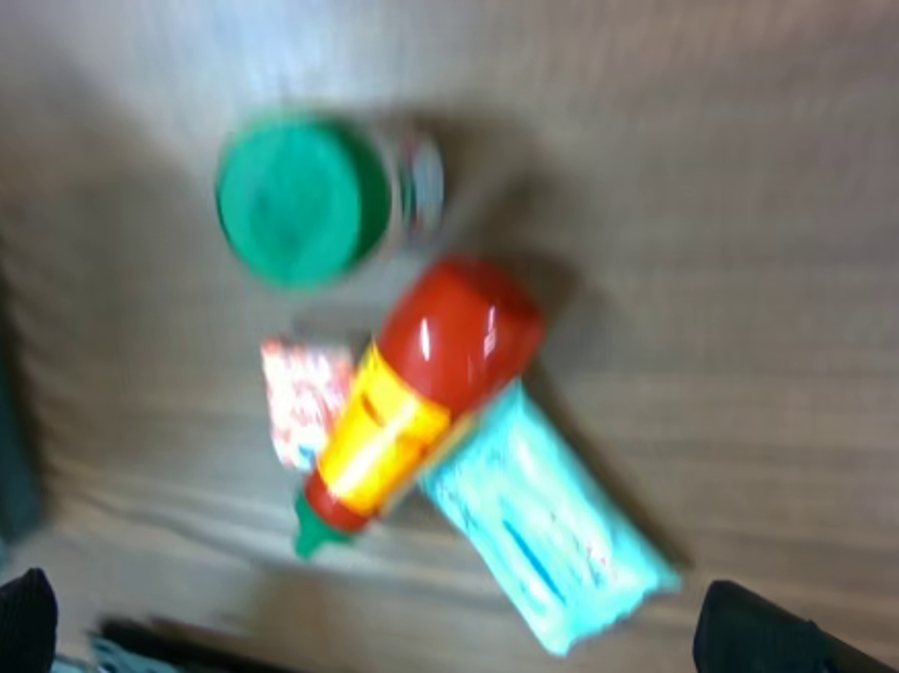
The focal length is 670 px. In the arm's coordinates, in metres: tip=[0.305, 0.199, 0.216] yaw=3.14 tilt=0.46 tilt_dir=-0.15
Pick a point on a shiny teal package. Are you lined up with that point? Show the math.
Shiny teal package: pixel (575, 563)
Spot straight below the gripper: (612, 280)
Gap right in the picture ~ 0.003 m
Gap up in the picture ~ -0.129 m
Picture right, in the arm's axes = (cos(yaw), sin(yaw)) = (cos(3.14), sin(3.14)) = (-1.000, 0.002)
Picture up, in the arm's axes = (-sin(yaw), cos(yaw)) = (-0.002, -1.000)
Move = gap right * picture right + gap up * picture up = 0.003 * (-1.000, 0.002) + (-0.129) * (-0.002, -1.000) = (-0.003, 0.129) m
Target = tip + move = (0.305, 0.199) + (-0.003, 0.129) = (0.302, 0.328) m
Length of the move = sqrt((-0.003)**2 + 0.129**2) = 0.129 m
Lined up (within 0.02 m)? 0.129 >= 0.02, so no
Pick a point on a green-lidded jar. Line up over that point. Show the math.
Green-lidded jar: pixel (329, 195)
Spot straight below the gripper: (612, 280)
Gap right in the picture ~ -0.092 m
Gap up in the picture ~ 0.038 m
Picture right, in the arm's axes = (cos(yaw), sin(yaw)) = (cos(3.14), sin(3.14)) = (-1.000, 0.002)
Picture up, in the arm's axes = (-sin(yaw), cos(yaw)) = (-0.002, -1.000)
Move = gap right * picture right + gap up * picture up = -0.092 * (-1.000, 0.002) + 0.038 * (-0.002, -1.000) = (0.092, -0.038) m
Target = tip + move = (0.305, 0.199) + (0.092, -0.038) = (0.397, 0.161) m
Length of the move = sqrt(0.092**2 + (-0.038)**2) = 0.100 m
Lined up before moving (within 0.02 m)? 0.100 >= 0.02, so no
